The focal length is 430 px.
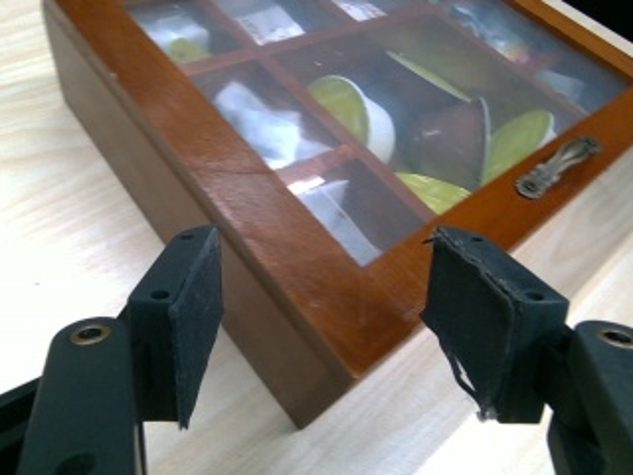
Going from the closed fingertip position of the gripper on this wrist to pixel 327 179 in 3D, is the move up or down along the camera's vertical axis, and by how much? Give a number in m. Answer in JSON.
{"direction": "up", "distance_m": 0.028}

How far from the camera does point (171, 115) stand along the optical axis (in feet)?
0.454

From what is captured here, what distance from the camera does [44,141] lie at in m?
0.191

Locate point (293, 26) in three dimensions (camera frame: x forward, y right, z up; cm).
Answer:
(20.8, -1.1, 10.2)

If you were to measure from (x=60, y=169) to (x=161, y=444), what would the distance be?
0.416 ft

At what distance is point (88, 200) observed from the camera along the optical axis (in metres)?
0.179

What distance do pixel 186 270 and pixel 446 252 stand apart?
5.4cm

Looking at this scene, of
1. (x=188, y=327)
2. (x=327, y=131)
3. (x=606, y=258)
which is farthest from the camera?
(x=606, y=258)

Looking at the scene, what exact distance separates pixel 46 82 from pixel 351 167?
0.561 feet

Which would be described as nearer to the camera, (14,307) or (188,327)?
(188,327)

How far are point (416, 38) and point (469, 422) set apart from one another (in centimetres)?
18.8

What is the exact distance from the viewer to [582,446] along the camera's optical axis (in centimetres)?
6.6

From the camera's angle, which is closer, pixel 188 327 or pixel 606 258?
pixel 188 327

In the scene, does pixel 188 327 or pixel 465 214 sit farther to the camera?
pixel 465 214

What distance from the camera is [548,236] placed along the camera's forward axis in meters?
0.243

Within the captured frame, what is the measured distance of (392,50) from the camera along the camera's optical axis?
21.8cm

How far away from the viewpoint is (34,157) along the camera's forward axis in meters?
0.185

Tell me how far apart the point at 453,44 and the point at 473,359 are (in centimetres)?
20.5

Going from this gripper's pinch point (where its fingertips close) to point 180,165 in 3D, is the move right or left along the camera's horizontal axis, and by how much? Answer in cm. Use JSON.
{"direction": "left", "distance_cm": 4.4}

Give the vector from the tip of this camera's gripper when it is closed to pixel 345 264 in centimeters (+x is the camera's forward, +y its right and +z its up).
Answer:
(0.8, 0.5, 0.0)

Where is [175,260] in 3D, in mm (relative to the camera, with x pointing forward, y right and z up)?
(83, -28, -5)

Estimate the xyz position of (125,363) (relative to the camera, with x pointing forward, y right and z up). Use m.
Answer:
(0.060, -0.027, -0.018)

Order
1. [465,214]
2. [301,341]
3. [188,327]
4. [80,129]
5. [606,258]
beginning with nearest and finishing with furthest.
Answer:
[188,327], [301,341], [465,214], [80,129], [606,258]

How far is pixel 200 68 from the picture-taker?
0.562 ft

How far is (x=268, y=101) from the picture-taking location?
169mm

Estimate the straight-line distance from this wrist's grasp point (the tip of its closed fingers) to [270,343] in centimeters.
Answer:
3.7

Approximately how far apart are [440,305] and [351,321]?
26mm
